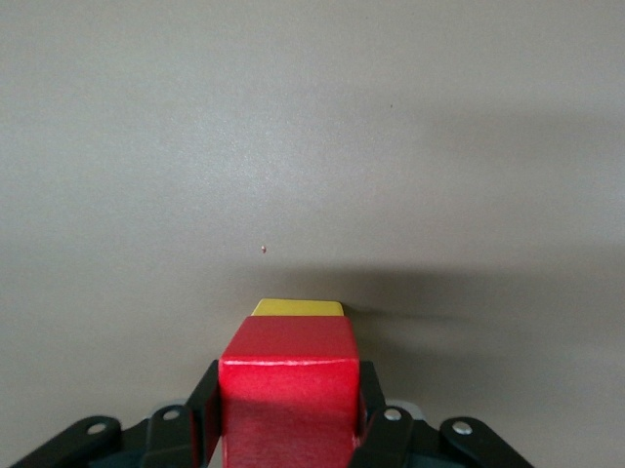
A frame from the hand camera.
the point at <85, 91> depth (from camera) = 223 millimetres
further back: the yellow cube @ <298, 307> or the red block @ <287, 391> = the yellow cube
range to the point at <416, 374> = 234 millimetres
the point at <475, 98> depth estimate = 223 millimetres
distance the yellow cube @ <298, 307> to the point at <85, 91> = 180 millimetres
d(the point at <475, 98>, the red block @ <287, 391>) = 193 millimetres
